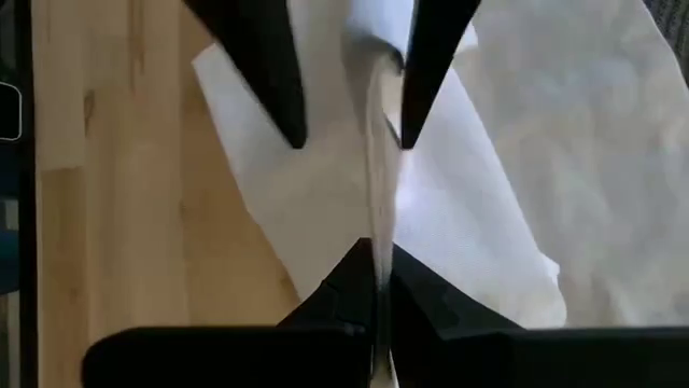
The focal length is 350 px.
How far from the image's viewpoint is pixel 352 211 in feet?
0.640

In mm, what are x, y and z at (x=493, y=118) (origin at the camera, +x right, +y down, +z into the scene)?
(77, -40, 180)

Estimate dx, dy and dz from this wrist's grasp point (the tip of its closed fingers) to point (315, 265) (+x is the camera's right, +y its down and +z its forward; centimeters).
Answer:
(-2.7, 2.2, 9.3)

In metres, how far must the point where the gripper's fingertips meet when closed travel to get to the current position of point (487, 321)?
0.052

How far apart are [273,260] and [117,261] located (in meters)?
0.122

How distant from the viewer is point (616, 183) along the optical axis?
16.5 centimetres

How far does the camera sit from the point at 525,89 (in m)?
0.176

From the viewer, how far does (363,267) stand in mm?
82

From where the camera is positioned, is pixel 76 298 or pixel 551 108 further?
pixel 76 298

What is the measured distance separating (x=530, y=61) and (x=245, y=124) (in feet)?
0.536

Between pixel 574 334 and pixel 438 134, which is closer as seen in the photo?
pixel 574 334

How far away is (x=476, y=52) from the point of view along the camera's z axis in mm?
183

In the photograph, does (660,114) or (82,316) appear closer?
(660,114)

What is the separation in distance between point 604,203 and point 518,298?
0.061 meters

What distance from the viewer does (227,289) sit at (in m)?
0.220

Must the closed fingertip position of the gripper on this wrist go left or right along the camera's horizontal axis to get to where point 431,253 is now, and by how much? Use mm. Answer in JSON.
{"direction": "right", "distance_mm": 30}

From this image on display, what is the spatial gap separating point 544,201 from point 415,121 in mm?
113

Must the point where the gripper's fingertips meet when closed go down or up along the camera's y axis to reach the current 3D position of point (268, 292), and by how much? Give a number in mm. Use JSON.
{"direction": "down", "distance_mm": 40}

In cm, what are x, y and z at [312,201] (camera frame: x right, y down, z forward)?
(-1.8, 0.3, 20.2)

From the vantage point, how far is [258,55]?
0.088 metres

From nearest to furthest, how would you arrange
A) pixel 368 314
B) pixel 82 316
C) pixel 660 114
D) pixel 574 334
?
1. pixel 574 334
2. pixel 368 314
3. pixel 660 114
4. pixel 82 316

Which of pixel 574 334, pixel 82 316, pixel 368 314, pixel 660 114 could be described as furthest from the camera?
pixel 82 316

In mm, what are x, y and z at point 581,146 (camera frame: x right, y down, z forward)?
(116, -24, 169)

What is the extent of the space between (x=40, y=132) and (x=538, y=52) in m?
0.349

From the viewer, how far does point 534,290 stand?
0.544ft

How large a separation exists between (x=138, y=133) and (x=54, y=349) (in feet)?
0.575

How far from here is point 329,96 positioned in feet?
0.658
